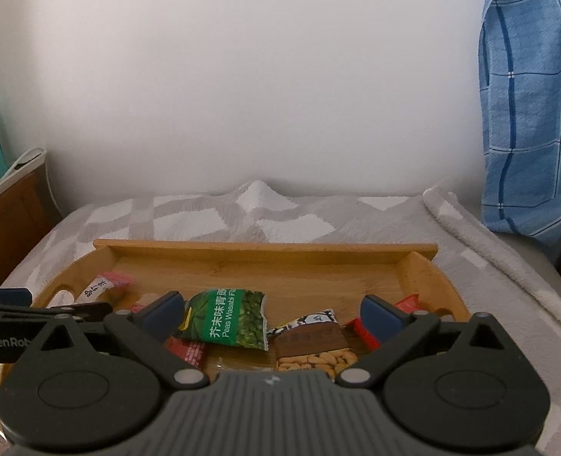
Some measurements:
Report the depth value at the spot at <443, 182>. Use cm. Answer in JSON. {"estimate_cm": 40.5}
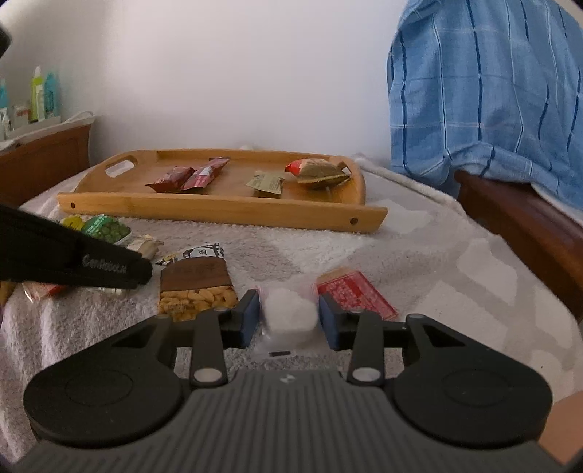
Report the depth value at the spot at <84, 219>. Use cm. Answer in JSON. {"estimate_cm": 24.4}
